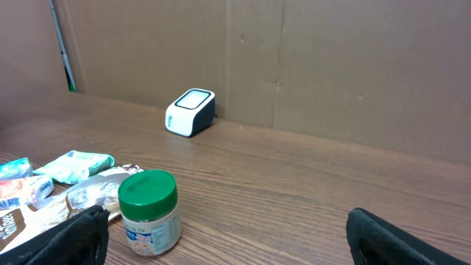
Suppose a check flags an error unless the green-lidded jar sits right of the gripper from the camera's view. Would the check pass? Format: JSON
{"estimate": "no"}
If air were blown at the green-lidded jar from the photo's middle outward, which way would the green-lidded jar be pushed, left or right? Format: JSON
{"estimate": "left"}
